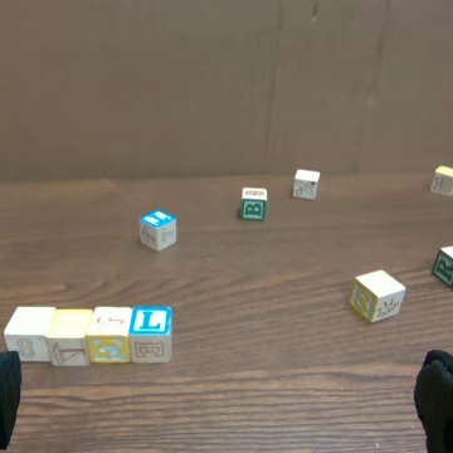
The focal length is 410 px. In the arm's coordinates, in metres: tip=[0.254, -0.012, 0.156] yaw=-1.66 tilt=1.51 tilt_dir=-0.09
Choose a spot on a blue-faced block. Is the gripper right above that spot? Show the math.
Blue-faced block: at (151, 322)
Where the gripper would land: below the picture
Error right in the picture: about -0.035 m
Error up in the picture: about 0.162 m
Picture right, in the arm's axes = (cos(yaw), sin(yaw)) = (cos(-1.66), sin(-1.66)) = (-0.089, -0.996)
Picture up, in the arm's axes = (-sin(yaw), cos(yaw)) = (0.996, -0.089)
Move = error right * picture right + error up * picture up = -0.035 * (-0.089, -0.996) + 0.162 * (0.996, -0.089) = (0.164, 0.020) m
New position = tip + move = (0.254, -0.012) + (0.164, 0.020) = (0.418, 0.008) m
Length of the move = sqrt(0.164^2 + 0.020^2) = 0.165 m
Lined up (within 0.02 m)? 0.165 >= 0.02, so no
